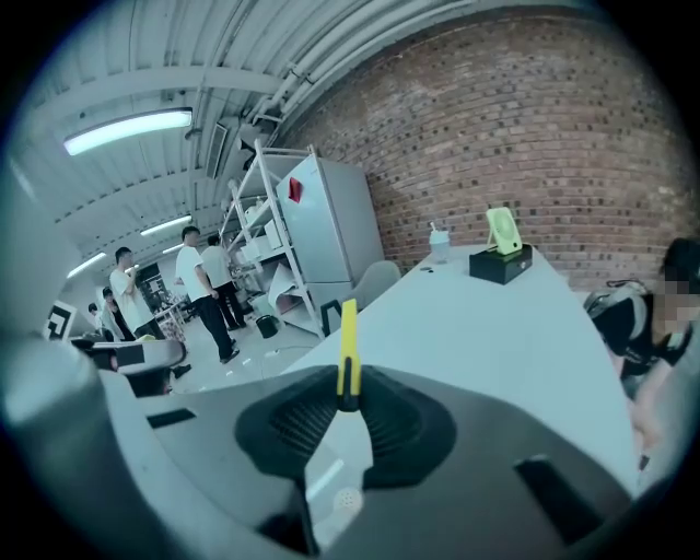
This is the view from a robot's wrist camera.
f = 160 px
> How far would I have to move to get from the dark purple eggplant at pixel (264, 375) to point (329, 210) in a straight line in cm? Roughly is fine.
I don't see the dark purple eggplant anywhere in the frame.
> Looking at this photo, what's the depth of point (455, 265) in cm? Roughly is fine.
69 centimetres.
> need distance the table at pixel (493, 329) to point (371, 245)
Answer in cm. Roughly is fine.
110 centimetres.
